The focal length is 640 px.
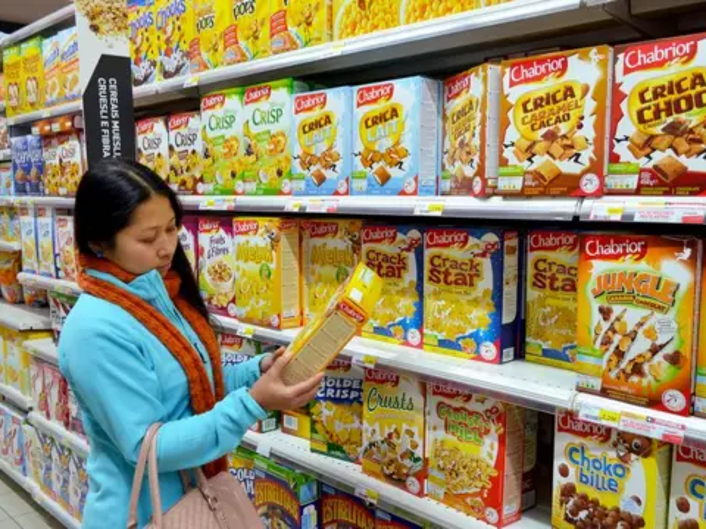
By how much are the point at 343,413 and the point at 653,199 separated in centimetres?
130

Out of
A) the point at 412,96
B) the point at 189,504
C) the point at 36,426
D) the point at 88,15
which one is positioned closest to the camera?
the point at 189,504

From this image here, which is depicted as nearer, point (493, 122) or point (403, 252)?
point (493, 122)

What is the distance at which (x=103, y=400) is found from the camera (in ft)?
4.91

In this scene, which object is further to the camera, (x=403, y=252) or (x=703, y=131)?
(x=403, y=252)

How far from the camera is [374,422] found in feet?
7.01

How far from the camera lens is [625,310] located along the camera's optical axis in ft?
4.89

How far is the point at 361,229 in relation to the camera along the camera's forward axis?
2.24 m

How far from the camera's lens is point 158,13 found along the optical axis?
2857 mm

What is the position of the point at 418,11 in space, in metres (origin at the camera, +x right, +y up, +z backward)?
(0.19, 0.74, -1.88)

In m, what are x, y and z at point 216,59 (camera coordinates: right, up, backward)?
(-0.55, 0.82, -2.58)

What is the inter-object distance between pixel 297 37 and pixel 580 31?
0.94 meters

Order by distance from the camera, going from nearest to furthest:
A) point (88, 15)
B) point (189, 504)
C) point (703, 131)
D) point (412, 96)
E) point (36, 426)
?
1. point (703, 131)
2. point (189, 504)
3. point (412, 96)
4. point (88, 15)
5. point (36, 426)

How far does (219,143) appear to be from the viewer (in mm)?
2584

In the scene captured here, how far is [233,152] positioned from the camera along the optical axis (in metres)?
2.53

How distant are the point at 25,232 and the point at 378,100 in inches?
109

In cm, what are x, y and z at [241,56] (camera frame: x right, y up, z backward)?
(-43, 80, -247)

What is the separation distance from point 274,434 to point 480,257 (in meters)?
1.19

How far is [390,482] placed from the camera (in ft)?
6.85

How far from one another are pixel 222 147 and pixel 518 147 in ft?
4.37

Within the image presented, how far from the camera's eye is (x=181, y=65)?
109 inches

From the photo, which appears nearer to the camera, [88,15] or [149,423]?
[149,423]

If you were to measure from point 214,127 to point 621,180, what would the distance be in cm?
167
